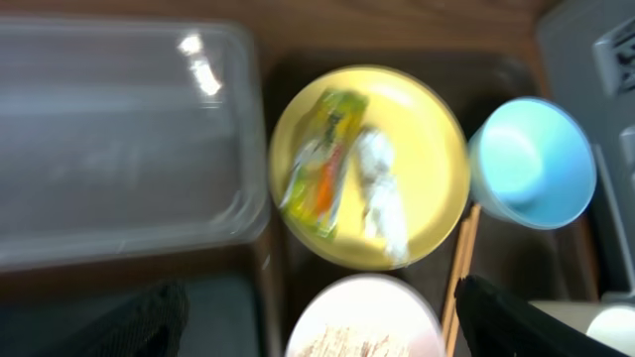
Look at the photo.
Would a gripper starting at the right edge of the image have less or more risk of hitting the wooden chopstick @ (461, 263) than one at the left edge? more
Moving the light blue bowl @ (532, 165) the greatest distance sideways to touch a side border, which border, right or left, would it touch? left
